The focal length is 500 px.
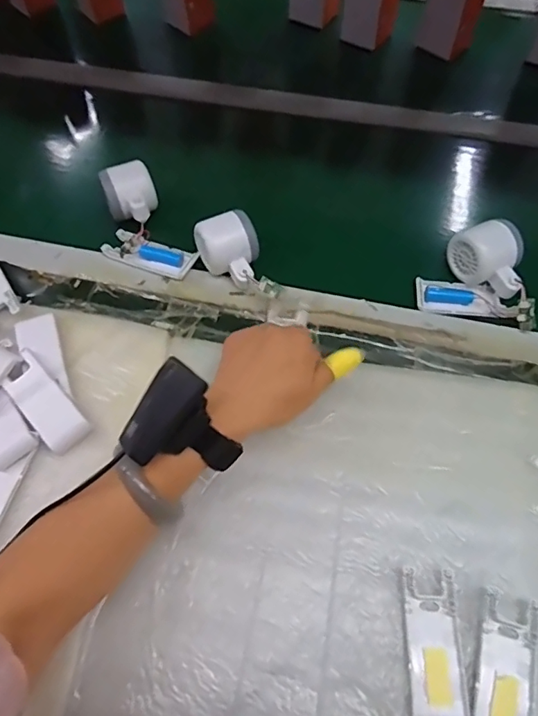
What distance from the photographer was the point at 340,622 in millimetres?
377

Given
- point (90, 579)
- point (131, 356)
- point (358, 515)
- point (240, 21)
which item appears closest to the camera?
point (90, 579)

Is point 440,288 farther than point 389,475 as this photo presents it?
Yes

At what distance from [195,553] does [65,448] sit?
0.150 meters

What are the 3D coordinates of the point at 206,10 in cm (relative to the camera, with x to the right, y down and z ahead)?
(-9.9, -55.1, 78.6)

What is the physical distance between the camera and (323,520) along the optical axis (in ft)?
1.382

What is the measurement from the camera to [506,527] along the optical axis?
40.3cm

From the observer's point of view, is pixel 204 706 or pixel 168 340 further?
pixel 168 340

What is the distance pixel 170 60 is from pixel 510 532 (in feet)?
2.954

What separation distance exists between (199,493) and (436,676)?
225 millimetres

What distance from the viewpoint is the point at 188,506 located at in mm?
423

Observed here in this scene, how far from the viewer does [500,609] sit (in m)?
0.372

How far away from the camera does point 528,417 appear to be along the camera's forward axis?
1.451 feet

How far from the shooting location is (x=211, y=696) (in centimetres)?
35.1

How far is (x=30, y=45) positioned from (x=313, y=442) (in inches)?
34.91

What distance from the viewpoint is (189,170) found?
970mm

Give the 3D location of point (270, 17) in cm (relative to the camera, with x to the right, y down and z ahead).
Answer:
(0.4, -80.8, 117.8)

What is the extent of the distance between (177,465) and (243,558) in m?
0.110

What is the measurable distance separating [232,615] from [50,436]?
0.217 m

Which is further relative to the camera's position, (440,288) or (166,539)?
(440,288)

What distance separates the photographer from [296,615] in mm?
382

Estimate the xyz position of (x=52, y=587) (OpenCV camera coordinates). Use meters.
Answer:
(-0.141, 0.149, 0.323)

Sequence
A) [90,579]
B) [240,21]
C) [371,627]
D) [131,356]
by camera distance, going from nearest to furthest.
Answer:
[90,579], [371,627], [131,356], [240,21]
